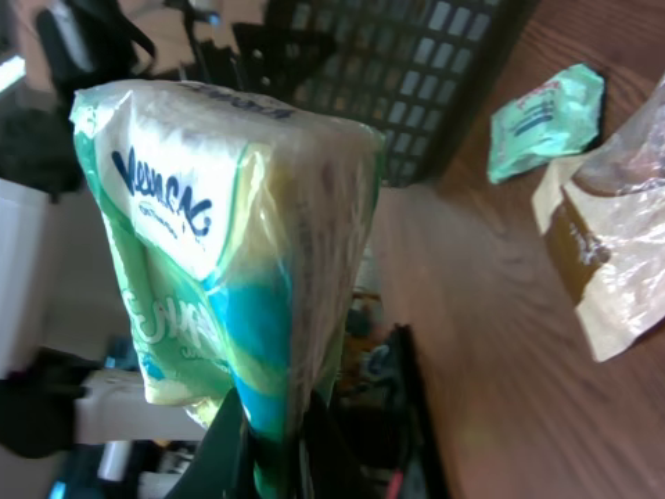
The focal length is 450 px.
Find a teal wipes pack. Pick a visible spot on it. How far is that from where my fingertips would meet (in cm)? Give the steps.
Where the fingertips would meet: pixel (287, 412), depth ~ 9.5 cm
Teal wipes pack: pixel (546, 124), depth ~ 36.0 cm
Ahead = object depth - fingertip depth = 36.0 - 9.5 = 26.5 cm
Right of the fingertips ~ 20.8 cm
Down from the fingertips ~ -13.5 cm
Total distance = sqrt(ahead**2 + right**2 + down**2) = sqrt(26.5**2 + 20.8**2 + (-13.5)**2) = 36.3 cm
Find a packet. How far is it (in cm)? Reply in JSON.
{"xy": [632, 201], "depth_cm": 27.1}
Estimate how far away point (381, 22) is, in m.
0.466
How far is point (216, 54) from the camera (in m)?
0.356
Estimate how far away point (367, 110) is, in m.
0.529
